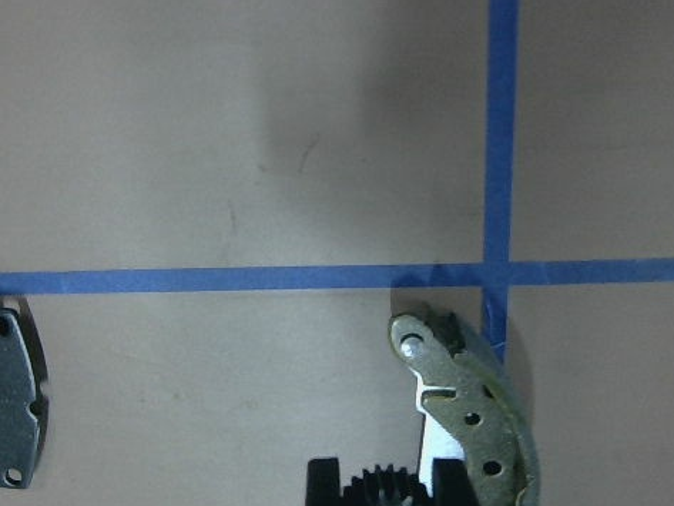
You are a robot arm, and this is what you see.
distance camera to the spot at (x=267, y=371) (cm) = 27.2
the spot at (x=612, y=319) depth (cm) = 26.2
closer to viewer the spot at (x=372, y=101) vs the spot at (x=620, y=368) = spot at (x=372, y=101)
